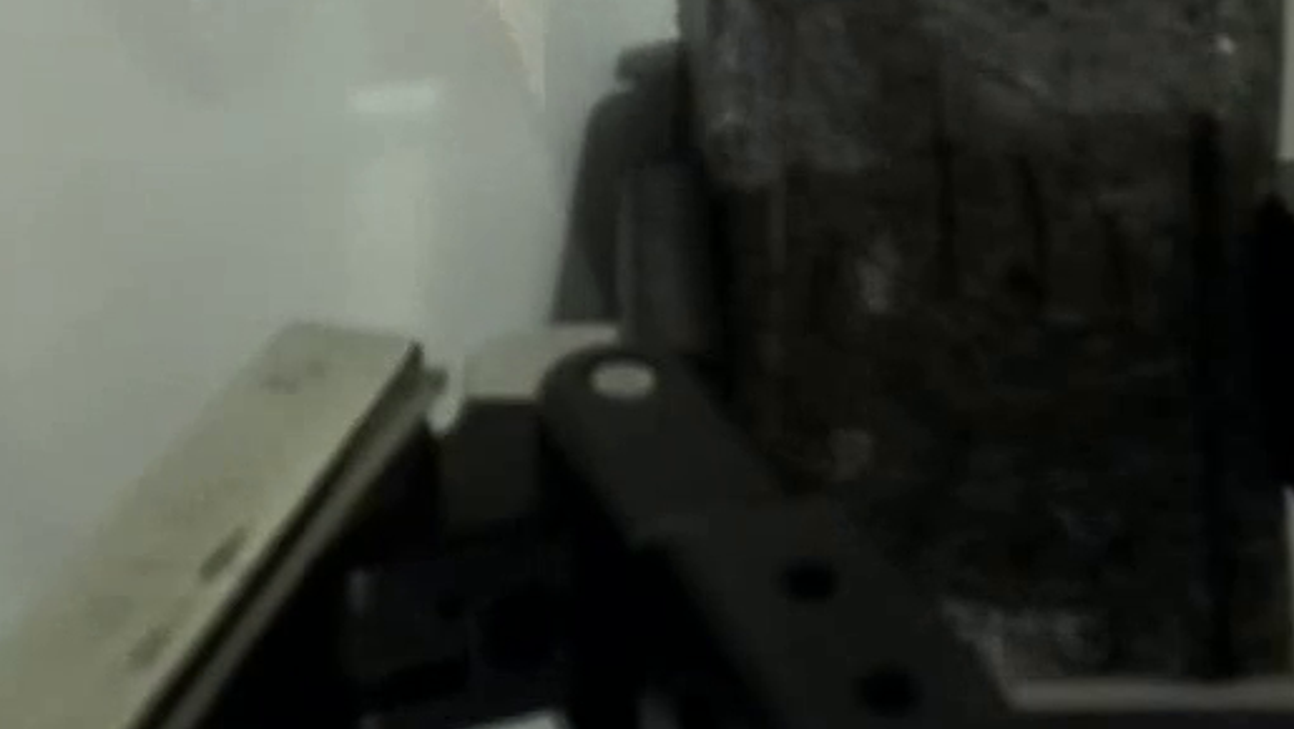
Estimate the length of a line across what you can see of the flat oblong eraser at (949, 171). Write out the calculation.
Physical size ≈ 5.0 cm
Edge pixels: (699, 163), (1269, 183)
Apparent size = √((1269 - 699)² + (183 - 163)²) = 570 px
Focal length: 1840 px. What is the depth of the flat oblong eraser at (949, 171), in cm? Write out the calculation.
Depth = focal length · physical size / apparent size = 1840 · 5.0 / 570 = 16.1 cm
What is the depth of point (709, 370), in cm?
13.5
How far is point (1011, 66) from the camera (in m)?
0.162
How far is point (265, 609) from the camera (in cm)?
9.9
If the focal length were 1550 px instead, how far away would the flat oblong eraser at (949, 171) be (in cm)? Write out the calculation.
Depth = focal length · physical size / apparent size = 1550 · 5.0 / 570 = 13.6 cm
